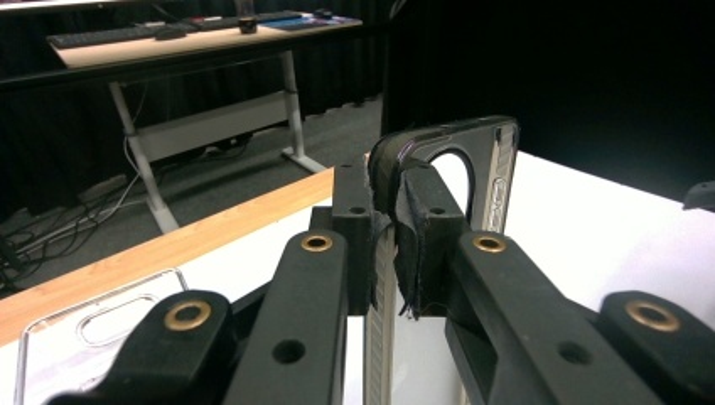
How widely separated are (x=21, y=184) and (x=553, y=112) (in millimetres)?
2157

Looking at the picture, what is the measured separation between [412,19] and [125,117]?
45.65 inches

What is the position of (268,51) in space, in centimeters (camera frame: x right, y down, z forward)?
(-27.2, -46.8, 112.6)

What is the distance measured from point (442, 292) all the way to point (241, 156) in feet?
6.98

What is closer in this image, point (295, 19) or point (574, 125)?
point (574, 125)

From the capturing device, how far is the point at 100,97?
1.68 metres

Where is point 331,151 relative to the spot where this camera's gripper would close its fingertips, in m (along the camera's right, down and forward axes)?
(-0.156, -0.295, 1.961)

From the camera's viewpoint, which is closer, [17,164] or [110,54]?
[110,54]

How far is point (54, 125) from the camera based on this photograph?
159.7 centimetres

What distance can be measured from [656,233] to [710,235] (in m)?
0.06

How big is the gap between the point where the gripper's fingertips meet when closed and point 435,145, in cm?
2.3

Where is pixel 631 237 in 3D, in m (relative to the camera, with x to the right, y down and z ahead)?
(0.317, 0.039, 0.419)

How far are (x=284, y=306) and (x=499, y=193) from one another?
10.7 centimetres

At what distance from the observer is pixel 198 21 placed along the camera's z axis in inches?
55.68

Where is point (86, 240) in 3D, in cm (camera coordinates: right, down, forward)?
(-113.2, 15.7, 152.0)

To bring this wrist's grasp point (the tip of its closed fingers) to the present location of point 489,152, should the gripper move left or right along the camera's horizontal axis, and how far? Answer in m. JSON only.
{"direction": "right", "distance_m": 0.037}

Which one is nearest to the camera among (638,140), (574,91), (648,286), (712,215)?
(648,286)

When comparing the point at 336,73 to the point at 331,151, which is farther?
the point at 336,73

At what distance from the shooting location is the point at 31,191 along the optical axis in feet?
5.33

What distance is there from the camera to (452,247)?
0.08 meters

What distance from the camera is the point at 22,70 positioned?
1.45 meters

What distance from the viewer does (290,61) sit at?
1.69m

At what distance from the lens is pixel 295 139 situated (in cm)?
190.5

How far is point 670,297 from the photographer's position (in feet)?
1.13

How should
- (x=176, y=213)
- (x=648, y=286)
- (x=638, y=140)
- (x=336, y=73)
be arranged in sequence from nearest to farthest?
1. (x=648, y=286)
2. (x=638, y=140)
3. (x=176, y=213)
4. (x=336, y=73)

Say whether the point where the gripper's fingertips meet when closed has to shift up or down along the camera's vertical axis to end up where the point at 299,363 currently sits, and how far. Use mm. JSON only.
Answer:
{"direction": "down", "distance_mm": 20}

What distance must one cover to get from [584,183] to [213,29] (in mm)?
1333
